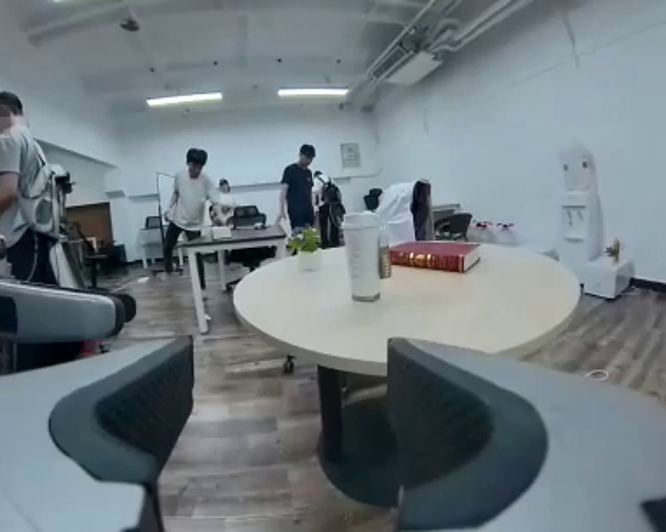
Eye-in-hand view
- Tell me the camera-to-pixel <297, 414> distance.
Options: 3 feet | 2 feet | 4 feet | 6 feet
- 4 feet
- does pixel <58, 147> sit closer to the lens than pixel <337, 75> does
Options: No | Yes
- Yes
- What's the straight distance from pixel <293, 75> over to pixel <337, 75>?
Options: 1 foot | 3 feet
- 3 feet
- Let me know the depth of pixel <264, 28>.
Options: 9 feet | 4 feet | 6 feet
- 9 feet
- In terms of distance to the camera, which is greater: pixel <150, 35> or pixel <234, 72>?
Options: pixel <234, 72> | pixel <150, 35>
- pixel <234, 72>
